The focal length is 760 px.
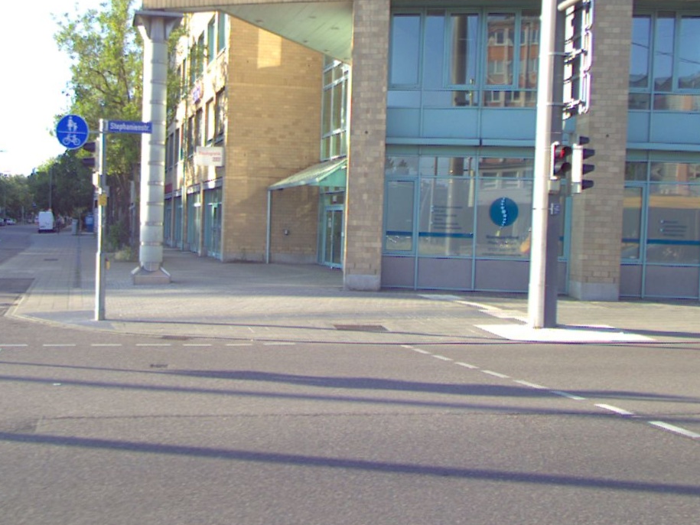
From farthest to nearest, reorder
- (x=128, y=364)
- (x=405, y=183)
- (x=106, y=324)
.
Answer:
(x=405, y=183) > (x=106, y=324) > (x=128, y=364)

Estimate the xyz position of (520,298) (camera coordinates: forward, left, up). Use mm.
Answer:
(17838, -3645, -772)

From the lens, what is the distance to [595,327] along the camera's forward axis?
1454cm

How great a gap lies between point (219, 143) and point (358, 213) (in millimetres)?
12189

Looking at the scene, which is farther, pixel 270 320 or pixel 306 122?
pixel 306 122

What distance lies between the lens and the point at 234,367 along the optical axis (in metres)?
8.52

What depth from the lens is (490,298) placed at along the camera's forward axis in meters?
17.9

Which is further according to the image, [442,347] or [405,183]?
[405,183]

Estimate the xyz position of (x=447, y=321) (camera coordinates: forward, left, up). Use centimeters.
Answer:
(1417, -167, -102)

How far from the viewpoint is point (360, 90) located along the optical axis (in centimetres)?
1857

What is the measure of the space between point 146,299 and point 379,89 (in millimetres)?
7452

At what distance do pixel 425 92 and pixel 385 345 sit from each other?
43.4ft

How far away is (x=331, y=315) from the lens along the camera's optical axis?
1414 centimetres

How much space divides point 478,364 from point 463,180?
33.5ft

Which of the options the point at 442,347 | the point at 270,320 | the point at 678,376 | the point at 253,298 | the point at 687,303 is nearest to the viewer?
the point at 678,376

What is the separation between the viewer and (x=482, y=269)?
64.6ft

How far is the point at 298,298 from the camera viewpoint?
16.2 metres

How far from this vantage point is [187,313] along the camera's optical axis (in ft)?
45.1

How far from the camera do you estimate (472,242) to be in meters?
19.6

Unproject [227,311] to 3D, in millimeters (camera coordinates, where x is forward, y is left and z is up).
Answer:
(14099, 2304, -895)

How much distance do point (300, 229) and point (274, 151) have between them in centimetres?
318

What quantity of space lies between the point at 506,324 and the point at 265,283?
6748 mm

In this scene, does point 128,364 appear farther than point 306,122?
No
